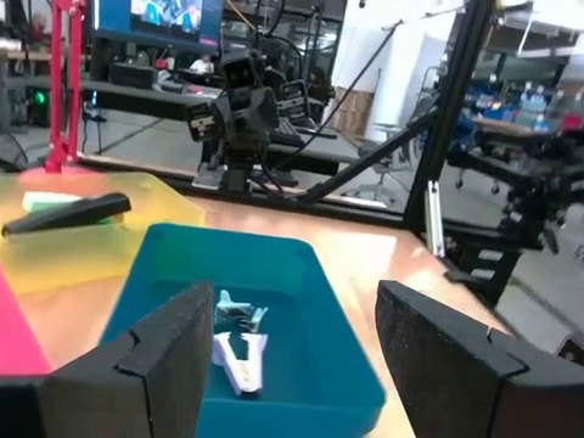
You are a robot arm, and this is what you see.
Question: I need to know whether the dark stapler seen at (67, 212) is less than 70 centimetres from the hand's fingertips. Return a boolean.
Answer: True

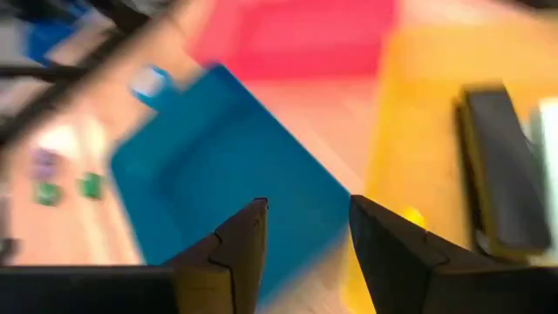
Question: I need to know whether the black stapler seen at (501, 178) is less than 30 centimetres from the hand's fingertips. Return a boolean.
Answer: True

